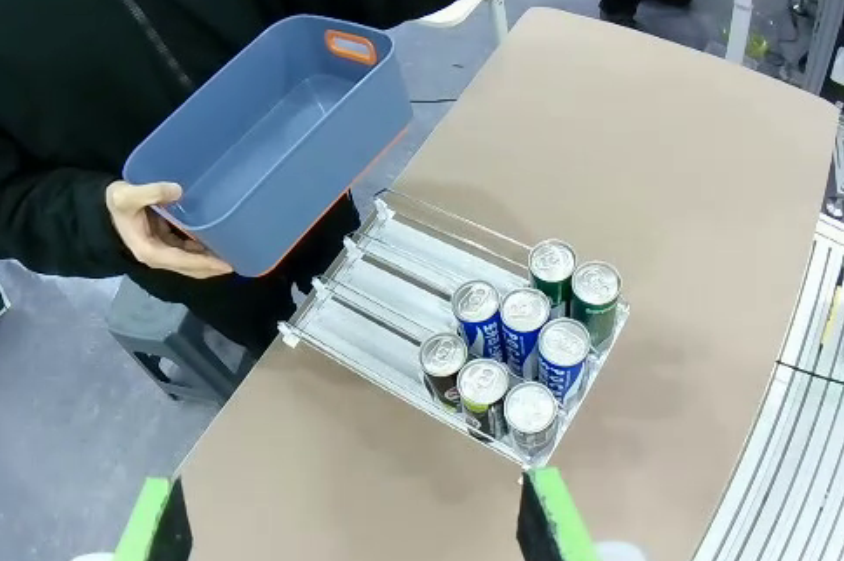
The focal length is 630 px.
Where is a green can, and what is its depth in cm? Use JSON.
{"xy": [593, 302], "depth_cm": 60.4}
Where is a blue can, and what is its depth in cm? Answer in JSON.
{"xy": [564, 340], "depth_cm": 59.1}
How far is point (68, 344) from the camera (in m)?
2.127
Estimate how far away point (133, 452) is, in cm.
183.6
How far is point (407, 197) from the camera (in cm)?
91.0
